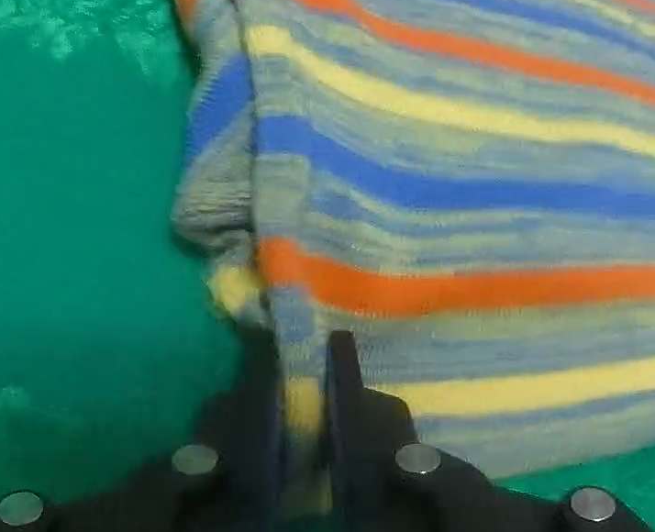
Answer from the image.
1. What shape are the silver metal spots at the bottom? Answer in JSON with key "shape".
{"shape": "round"}
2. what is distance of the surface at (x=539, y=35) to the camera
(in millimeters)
181
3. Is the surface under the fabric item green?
Yes, it's green.
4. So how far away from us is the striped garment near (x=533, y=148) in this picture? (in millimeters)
156
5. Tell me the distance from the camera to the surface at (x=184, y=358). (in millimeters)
114
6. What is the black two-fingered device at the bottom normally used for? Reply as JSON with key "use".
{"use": "gripping and picking up objects"}
